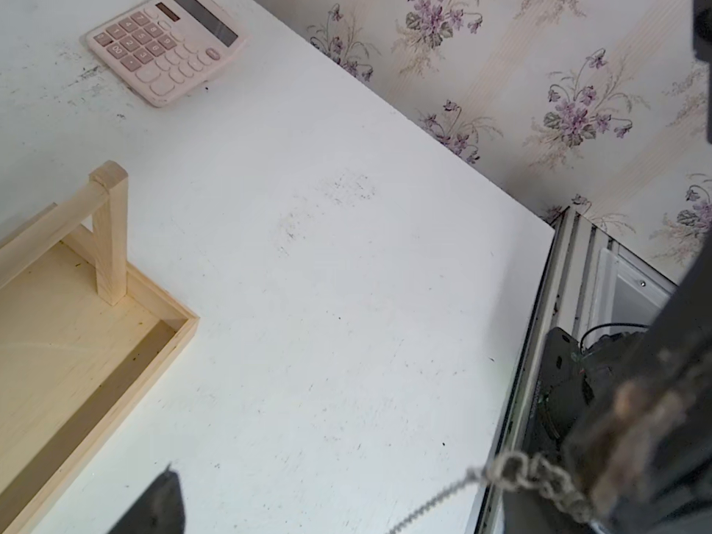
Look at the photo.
What's the actual width across the pink calculator in inches? Number only. Answer: 5.9
Could you estimate how far the pink calculator is from the camera in inches? Number only. Answer: 22.7
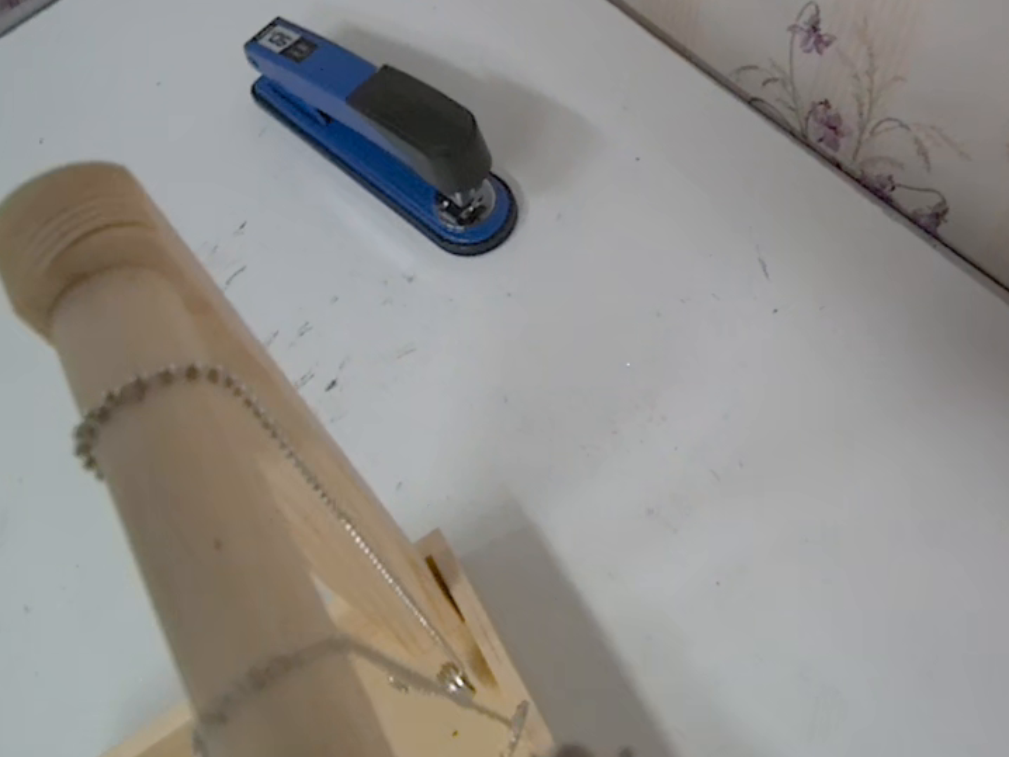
Could you estimate how far the wooden dowel at [231, 532] is from the camera in inches? Number only. Answer: 4.6
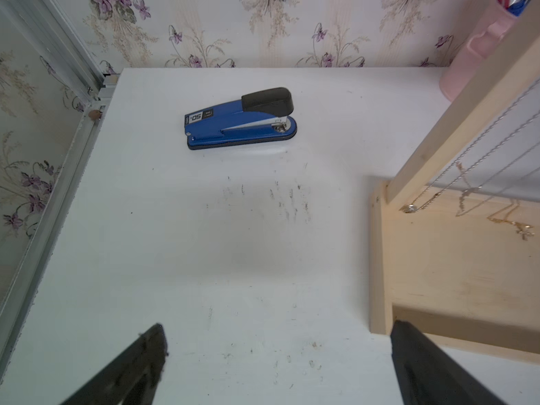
Could you estimate how far the blue stapler is from the camera in inches? Number only. Answer: 11.9
